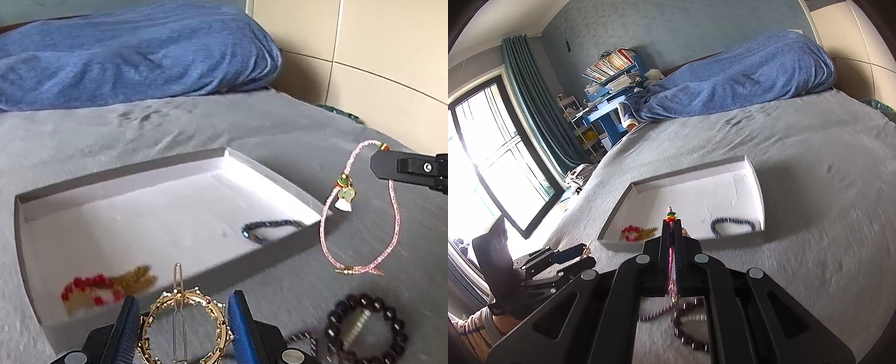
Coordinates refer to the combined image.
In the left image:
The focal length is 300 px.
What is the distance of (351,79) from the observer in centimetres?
142.5

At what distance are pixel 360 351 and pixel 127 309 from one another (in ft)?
0.63

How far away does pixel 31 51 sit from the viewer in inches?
34.62

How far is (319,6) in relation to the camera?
4.776 ft

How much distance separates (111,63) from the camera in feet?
2.87

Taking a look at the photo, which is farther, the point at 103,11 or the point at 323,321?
the point at 103,11

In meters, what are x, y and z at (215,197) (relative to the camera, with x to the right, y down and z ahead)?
(-0.010, 0.019, 0.365)

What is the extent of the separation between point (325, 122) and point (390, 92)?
72.5cm

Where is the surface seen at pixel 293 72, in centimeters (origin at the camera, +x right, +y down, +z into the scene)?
(44.6, -69.6, 176.4)

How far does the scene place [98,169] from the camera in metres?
0.42

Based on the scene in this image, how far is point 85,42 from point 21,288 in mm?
1028

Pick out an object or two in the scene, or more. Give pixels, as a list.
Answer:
- whole dark bead bracelet (366, 333)
- round hair clip (183, 334)
- pink woven cord bracelet (362, 220)

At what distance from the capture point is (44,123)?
0.61 meters

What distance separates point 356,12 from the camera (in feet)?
4.17

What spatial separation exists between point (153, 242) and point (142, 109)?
569 mm

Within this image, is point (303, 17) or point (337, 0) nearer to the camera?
point (337, 0)

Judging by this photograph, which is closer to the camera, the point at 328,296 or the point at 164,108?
the point at 328,296

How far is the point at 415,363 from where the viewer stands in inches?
6.86
